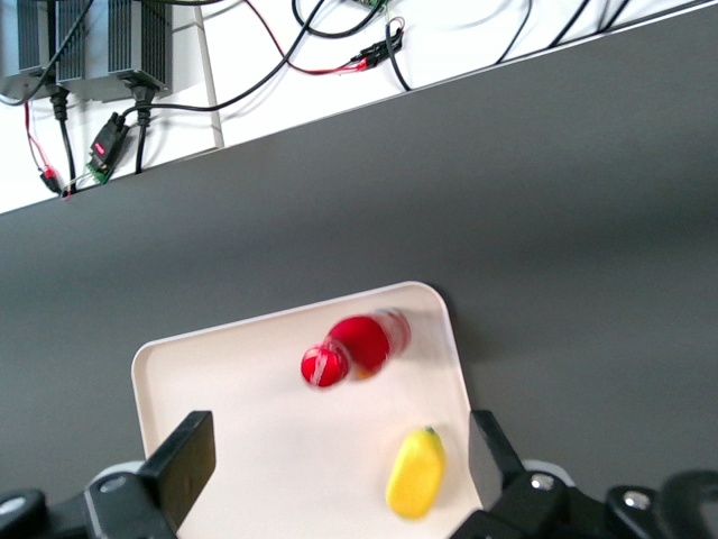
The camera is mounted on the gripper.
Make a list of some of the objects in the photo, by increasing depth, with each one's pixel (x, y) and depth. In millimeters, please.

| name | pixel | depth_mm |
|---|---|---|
| red plastic bottle | [365, 343] | 345 |
| yellow toy vegetable | [415, 481] | 391 |
| beige plastic tray | [295, 459] | 464 |

